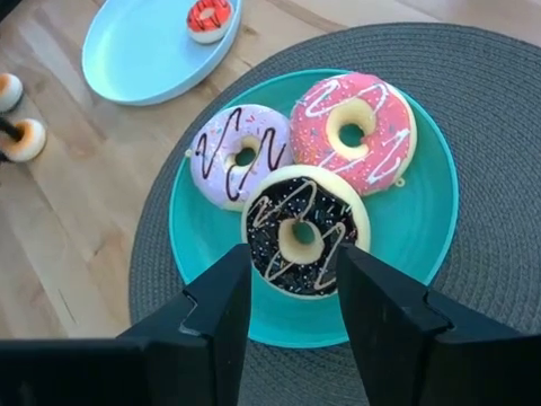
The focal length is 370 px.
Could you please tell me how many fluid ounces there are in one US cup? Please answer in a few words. 8 fluid ounces
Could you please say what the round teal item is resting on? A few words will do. A dark grey round placemat
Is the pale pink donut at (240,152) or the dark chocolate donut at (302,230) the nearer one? The dark chocolate donut
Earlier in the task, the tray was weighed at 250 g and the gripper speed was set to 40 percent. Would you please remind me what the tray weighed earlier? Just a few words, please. 250 g
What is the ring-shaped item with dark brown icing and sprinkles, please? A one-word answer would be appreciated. Donut
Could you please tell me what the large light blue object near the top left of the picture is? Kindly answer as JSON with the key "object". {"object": "plate"}
